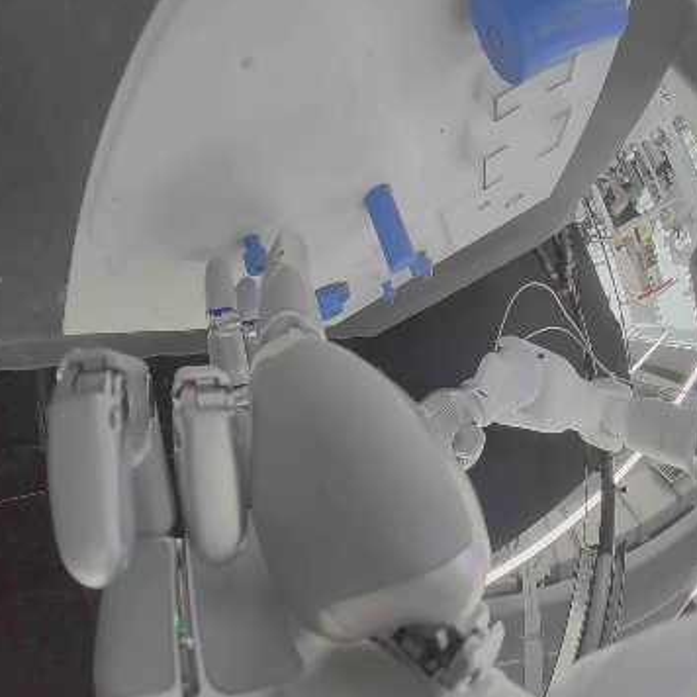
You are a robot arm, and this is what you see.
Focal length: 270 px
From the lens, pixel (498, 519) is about 85.2 centimeters away.
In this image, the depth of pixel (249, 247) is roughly 12.8 centimeters.
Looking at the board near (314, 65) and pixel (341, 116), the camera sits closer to the board near (314, 65).
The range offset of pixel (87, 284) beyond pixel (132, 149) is 4.8 centimeters.
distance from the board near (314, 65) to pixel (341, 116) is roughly 2.5 centimeters
